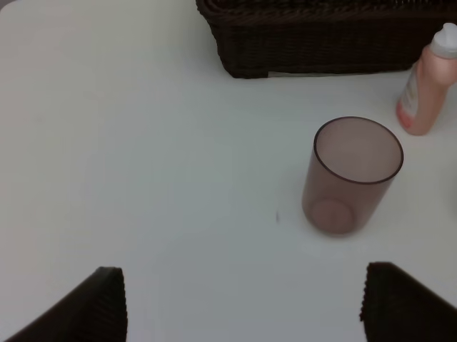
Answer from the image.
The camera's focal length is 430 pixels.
From the wrist cam's viewpoint, getting the tool on the dark basket at (264,37) means going up.
The off-center distance of the pink bottle at (433,74) from the gripper centerline is 7.5 inches to the right.
Relative to my fingers, the dark basket at (264,37) is on my right.
The left/right displacement of the mauve cup at (355,162) relative to the tool tip is 4.1 inches to the right.
The approach-axis offset between the TCP and the pink bottle at (433,74) is 12.6 inches.
